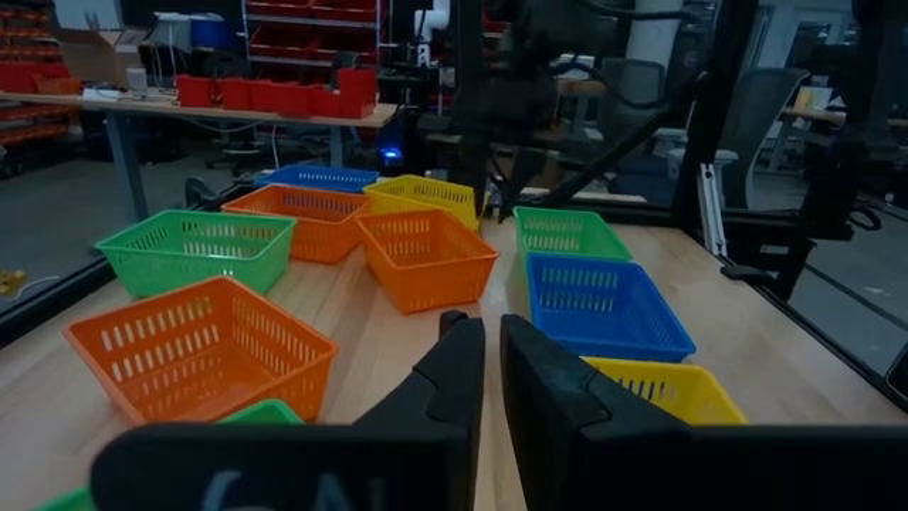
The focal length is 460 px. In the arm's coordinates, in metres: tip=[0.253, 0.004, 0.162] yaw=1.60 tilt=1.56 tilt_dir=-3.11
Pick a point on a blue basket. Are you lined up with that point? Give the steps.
Blue basket: at (600, 311)
Going straight down, the gripper lands: below the picture
Offset right in the picture ≈ 0.149 m
Offset up in the picture ≈ 0.341 m
Picture right, in the arm's axes = (cos(yaw), sin(yaw)) = (cos(1.60), sin(1.60)) = (-0.029, 1.000)
Picture up, in the arm's axes = (-sin(yaw), cos(yaw)) = (-1.000, -0.029)
Move = offset right × picture right + offset up × picture up = 0.149 × (-0.029, 1.000) + 0.341 × (-1.000, -0.029) = (-0.345, 0.139) m
New position = tip + move = (0.253, 0.004) + (-0.345, 0.139) = (-0.092, 0.143) m
Length of the move = √((-0.345)² + 0.139²) = 0.372 m
Lined up (within 0.02 m)? 0.372 ≥ 0.02, so no
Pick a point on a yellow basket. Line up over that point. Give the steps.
Yellow basket: at (678, 388)
Going straight down, the gripper lands: below the picture
Offset right in the picture ≈ 0.148 m
Offset up in the picture ≈ 0.167 m
Picture right, in the arm's axes = (cos(yaw), sin(yaw)) = (cos(1.60), sin(1.60)) = (-0.029, 1.000)
Picture up, in the arm's axes = (-sin(yaw), cos(yaw)) = (-1.000, -0.029)
Move = offset right × picture right + offset up × picture up = 0.148 × (-0.029, 1.000) + 0.167 × (-1.000, -0.029) = (-0.171, 0.143) m
New position = tip + move = (0.253, 0.004) + (-0.171, 0.143) = (0.082, 0.147) m
Length of the move = √((-0.171)² + 0.143²) = 0.223 m
Lined up before moving (within 0.02 m)? 0.223 ≥ 0.02, so no
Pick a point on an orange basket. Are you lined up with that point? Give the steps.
Orange basket: at (200, 352)
Going straight down, the gripper lands: below the picture
Offset right in the picture ≈ -0.211 m
Offset up in the picture ≈ 0.223 m
Picture right, in the arm's axes = (cos(yaw), sin(yaw)) = (cos(1.60), sin(1.60)) = (-0.029, 1.000)
Picture up, in the arm's axes = (-sin(yaw), cos(yaw)) = (-1.000, -0.029)
Move = offset right × picture right + offset up × picture up = -0.211 × (-0.029, 1.000) + 0.223 × (-1.000, -0.029) = (-0.217, -0.217) m
New position = tip + move = (0.253, 0.004) + (-0.217, -0.217) = (0.036, -0.213) m
Length of the move = √((-0.217)² + (-0.217)²) = 0.307 m
Lined up (within 0.02 m)? 0.307 ≥ 0.02, so no
